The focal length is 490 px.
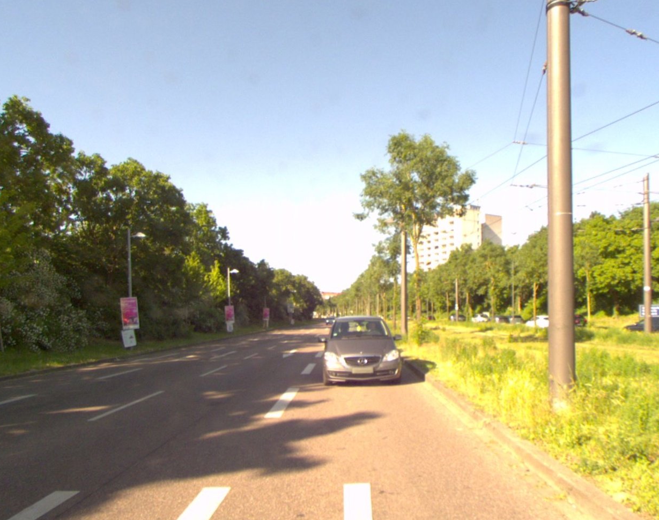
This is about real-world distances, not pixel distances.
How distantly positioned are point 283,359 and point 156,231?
1563 centimetres

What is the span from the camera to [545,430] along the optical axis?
5.61 meters

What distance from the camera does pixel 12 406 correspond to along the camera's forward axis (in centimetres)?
999

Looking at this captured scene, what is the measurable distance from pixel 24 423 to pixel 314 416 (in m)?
5.03

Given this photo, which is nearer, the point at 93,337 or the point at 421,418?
the point at 421,418

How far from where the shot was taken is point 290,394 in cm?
1047

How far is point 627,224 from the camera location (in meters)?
49.7

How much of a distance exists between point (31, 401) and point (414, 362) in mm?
10365

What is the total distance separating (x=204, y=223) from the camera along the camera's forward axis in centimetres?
5487

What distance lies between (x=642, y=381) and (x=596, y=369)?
86 centimetres

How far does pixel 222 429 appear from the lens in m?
7.37

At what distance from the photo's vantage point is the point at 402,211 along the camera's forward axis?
68.1 feet

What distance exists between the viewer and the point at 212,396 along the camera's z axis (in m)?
10.6

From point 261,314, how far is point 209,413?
6767 centimetres

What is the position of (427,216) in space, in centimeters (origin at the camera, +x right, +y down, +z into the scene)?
(355, -152, 1817)

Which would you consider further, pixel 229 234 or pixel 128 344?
pixel 229 234

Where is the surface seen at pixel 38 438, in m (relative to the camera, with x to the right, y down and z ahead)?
(-4.42, 2.72, 7.13)

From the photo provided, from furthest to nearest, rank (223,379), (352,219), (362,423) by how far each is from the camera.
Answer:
(352,219) → (223,379) → (362,423)

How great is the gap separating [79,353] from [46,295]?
346 cm

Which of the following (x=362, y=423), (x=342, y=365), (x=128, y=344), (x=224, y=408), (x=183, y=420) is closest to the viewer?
(x=362, y=423)

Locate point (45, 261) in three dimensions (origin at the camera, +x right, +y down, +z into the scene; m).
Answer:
(-13.43, 0.15, 23.30)

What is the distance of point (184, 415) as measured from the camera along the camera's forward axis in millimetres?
8504

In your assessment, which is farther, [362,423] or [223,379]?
[223,379]
